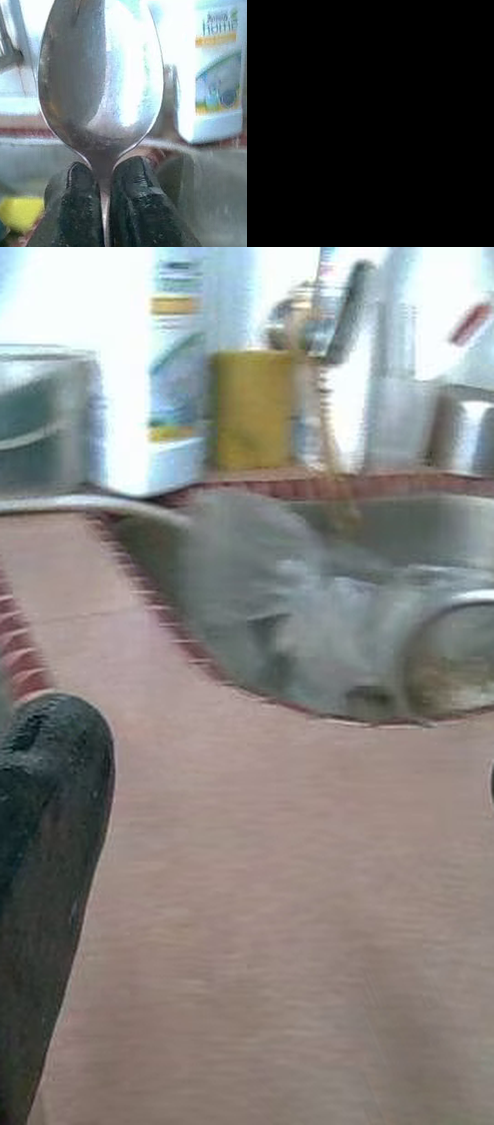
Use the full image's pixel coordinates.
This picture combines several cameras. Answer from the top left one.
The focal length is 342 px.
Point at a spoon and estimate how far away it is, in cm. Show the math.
Location: (100, 57)
Edge pixels: (38, 72), (162, 72)
Size in the image = 162 - 38 = 124 px
Real size ≈ 4.2 cm
Depth = focal length × real size / size in the image = 342 × 4.2 / 124 = 11.6 cm
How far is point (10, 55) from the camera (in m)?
0.573
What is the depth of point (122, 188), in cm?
8.4
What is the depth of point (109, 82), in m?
0.112
